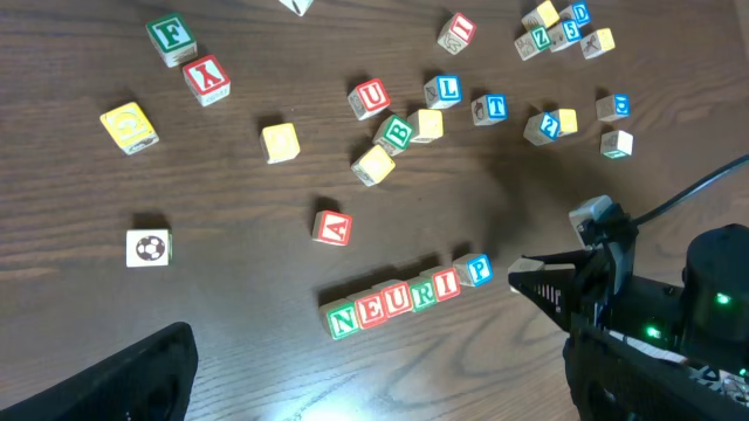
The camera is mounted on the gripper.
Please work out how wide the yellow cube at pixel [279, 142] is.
3.2cm

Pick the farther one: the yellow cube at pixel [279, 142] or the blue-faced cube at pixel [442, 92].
The blue-faced cube

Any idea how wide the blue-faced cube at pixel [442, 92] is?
4.2cm

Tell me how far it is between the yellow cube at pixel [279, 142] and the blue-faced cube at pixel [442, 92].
19.6cm

